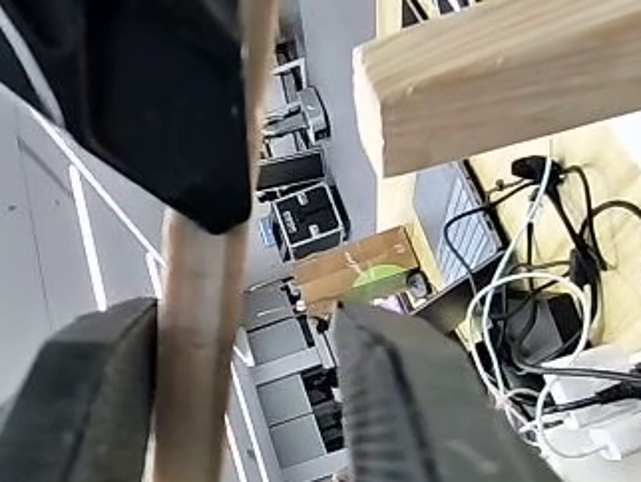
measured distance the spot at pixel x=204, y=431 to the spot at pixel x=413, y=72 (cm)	9.0
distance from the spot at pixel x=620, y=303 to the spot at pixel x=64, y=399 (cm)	60.5
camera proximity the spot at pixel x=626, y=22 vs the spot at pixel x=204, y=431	spot at pixel x=204, y=431
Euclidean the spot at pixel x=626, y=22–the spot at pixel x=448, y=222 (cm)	85.5
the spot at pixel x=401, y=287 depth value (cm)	142.0
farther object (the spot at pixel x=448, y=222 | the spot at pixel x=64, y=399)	spot at pixel x=448, y=222
